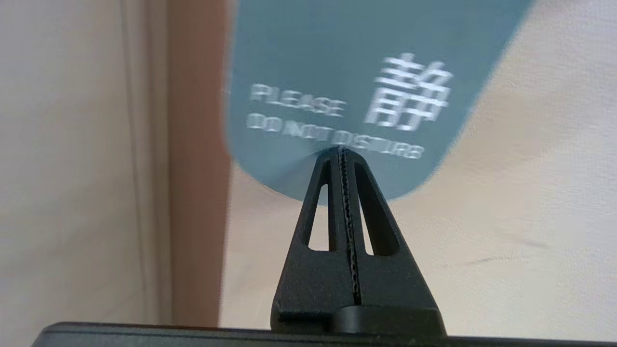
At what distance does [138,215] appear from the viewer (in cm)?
56.0

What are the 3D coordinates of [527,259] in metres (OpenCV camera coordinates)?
(0.118, 0.046, 0.166)

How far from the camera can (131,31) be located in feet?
1.407

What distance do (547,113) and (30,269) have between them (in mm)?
598

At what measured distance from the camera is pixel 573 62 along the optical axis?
0.129 meters

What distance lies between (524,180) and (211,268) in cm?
60.0

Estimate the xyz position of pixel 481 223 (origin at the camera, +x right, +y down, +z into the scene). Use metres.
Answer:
(0.092, 0.026, 0.163)

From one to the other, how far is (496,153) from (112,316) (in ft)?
2.293

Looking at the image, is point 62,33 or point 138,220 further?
point 138,220

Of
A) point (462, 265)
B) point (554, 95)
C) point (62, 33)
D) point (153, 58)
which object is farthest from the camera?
point (153, 58)

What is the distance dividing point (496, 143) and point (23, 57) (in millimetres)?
463

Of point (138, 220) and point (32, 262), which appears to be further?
point (138, 220)

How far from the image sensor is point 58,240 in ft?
1.482

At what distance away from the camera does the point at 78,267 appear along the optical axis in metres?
0.495

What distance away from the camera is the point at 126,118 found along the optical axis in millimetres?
474

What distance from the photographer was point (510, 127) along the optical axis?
144 mm

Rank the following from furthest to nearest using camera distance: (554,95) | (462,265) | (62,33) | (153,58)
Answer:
(153,58)
(62,33)
(462,265)
(554,95)

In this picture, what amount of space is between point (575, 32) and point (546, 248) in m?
0.105

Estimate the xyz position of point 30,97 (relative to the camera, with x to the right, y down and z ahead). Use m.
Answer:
(-0.324, -0.090, 0.362)

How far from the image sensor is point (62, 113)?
39.7cm

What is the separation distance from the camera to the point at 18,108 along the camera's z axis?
1.173ft

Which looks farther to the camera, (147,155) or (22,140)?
(147,155)

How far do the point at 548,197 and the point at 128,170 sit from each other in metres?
0.549
